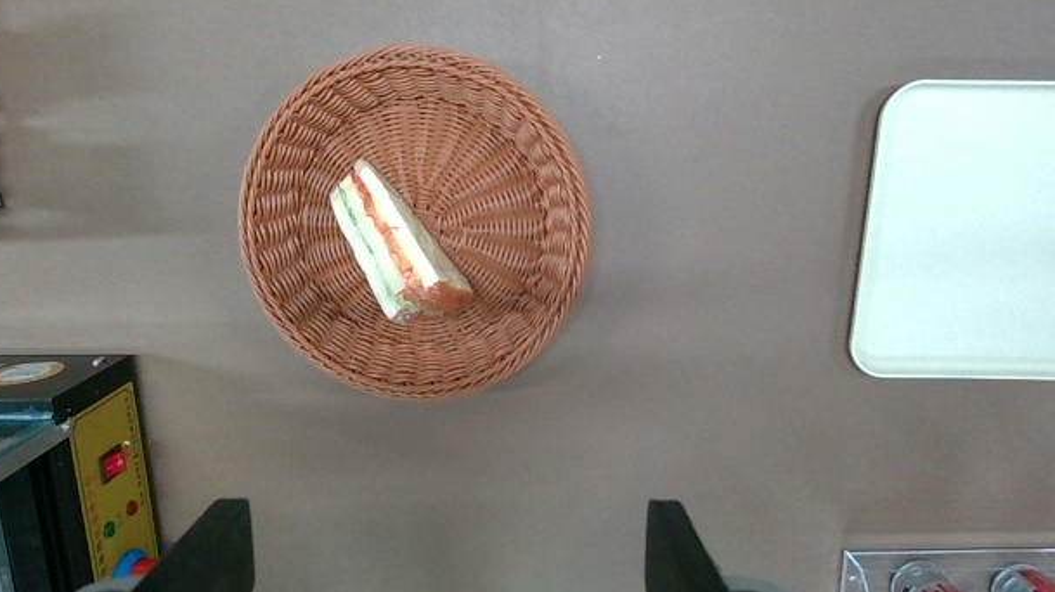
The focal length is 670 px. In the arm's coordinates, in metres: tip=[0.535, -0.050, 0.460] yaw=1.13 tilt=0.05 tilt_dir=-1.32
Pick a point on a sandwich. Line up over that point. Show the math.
Sandwich: at (395, 241)
Spot straight below the gripper: (506, 258)
Offset right in the image ≈ -0.082 m
Offset up in the image ≈ 0.024 m
Image right, in the arm's axes = (cos(yaw), sin(yaw)) = (cos(1.13), sin(1.13)) = (0.427, 0.904)
Image up, in the arm's axes = (-sin(yaw), cos(yaw)) = (-0.904, 0.427)
Move = offset right × image right + offset up × image up = -0.082 × (0.427, 0.904) + 0.024 × (-0.904, 0.427) = (-0.057, -0.064) m
Goal = tip + move = (0.535, -0.050) + (-0.057, -0.064) = (0.478, -0.114) m
Distance to move = √((-0.057)² + (-0.064)²) = 0.086 m
Lined up already (within 0.02 m)? 0.086 ≥ 0.02, so no
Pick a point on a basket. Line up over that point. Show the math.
Basket: at (518, 134)
Spot straight below the gripper: (506, 258)
Offset right in the image ≈ 0.011 m
Offset up in the image ≈ 0.107 m
Image right, in the arm's axes = (cos(yaw), sin(yaw)) = (cos(1.13), sin(1.13)) = (0.427, 0.904)
Image up, in the arm's axes = (-sin(yaw), cos(yaw)) = (-0.904, 0.427)
Move = offset right × image right + offset up × image up = 0.011 × (0.427, 0.904) + 0.107 × (-0.904, 0.427) = (-0.092, 0.056) m
Goal = tip + move = (0.535, -0.050) + (-0.092, 0.056) = (0.443, 0.006) m
Distance to move = √((-0.092)² + 0.056²) = 0.108 m
Lined up already (within 0.02 m)? 0.108 ≥ 0.02, so no
